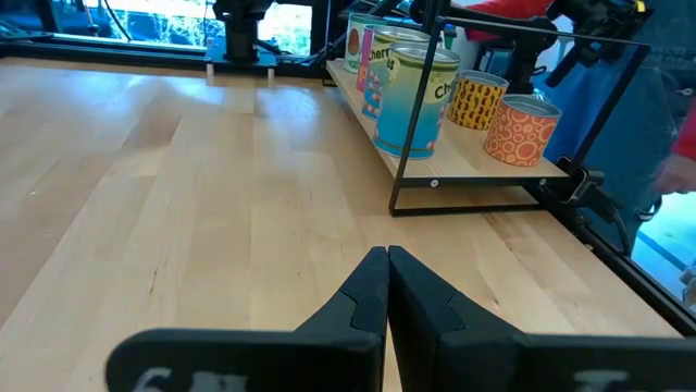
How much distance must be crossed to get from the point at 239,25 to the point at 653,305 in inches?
27.10

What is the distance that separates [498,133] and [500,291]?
0.180 m

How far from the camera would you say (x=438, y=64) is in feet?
1.005

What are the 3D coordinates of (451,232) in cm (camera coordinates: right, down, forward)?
(9.9, 3.3, 34.4)

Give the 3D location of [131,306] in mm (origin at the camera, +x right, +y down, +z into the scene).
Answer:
(-143, 70, 227)

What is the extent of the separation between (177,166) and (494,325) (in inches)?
14.91

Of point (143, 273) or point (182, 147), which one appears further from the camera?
point (182, 147)

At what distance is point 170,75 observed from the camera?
0.596 m

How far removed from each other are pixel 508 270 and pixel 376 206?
137 mm

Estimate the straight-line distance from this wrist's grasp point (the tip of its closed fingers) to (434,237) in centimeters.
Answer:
23.5

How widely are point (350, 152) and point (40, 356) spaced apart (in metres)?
0.344

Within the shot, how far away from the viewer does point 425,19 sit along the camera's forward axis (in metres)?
0.672

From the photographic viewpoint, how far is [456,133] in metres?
0.442

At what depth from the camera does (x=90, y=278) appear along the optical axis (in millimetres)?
240

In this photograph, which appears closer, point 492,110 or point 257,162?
point 257,162

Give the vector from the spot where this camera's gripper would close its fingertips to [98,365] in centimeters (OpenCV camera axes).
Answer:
(-15.1, 7.4, 8.4)

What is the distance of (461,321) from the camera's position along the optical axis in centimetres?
6.1

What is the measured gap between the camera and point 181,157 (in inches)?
15.22

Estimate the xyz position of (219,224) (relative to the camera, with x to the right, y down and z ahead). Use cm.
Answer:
(-11.4, 2.2, 30.4)

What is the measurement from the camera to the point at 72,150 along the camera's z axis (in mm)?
365

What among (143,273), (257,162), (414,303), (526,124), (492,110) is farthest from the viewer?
(492,110)

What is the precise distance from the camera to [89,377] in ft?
0.618

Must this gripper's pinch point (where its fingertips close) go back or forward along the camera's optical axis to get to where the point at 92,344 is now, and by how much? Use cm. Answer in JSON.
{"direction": "forward", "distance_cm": 9.3}

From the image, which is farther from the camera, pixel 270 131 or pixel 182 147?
pixel 270 131

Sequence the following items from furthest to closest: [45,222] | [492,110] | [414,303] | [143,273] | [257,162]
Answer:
[492,110] → [257,162] → [45,222] → [143,273] → [414,303]

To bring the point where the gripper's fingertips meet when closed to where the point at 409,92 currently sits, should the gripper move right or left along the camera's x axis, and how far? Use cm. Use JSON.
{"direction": "right", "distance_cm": 4.4}

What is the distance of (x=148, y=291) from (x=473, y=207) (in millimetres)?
313
